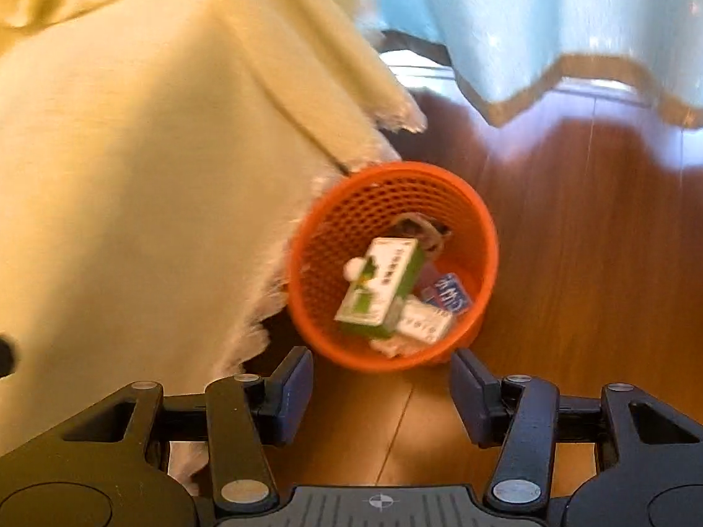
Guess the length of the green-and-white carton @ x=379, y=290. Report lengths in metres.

Around 0.11 m.

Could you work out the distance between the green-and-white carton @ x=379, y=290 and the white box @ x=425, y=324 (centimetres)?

Around 6 cm.

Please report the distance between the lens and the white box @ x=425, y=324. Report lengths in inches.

Around 17 in.

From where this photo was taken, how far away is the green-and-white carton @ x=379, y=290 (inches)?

Around 18 in.

